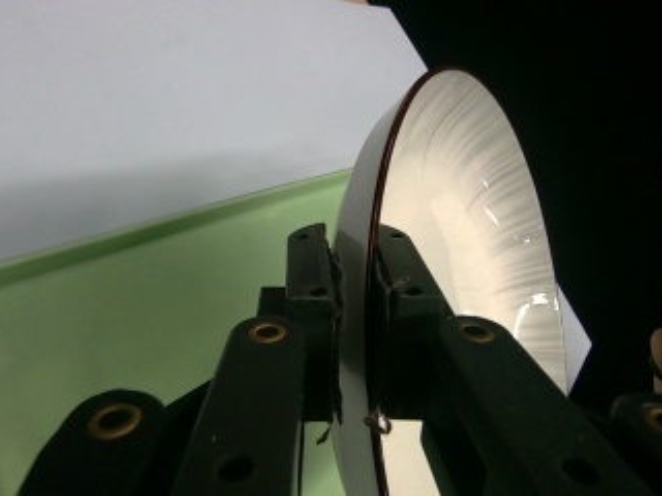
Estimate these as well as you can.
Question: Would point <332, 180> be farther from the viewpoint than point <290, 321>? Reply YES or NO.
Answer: YES

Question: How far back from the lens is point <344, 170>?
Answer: around 36.4 centimetres

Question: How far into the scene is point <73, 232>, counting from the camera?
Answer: around 21.5 centimetres

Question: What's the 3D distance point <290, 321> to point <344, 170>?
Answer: around 30.0 centimetres

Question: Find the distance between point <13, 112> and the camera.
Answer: around 21.9 centimetres

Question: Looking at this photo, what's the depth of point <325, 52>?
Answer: around 44.7 centimetres

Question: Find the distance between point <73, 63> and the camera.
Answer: around 25.3 centimetres

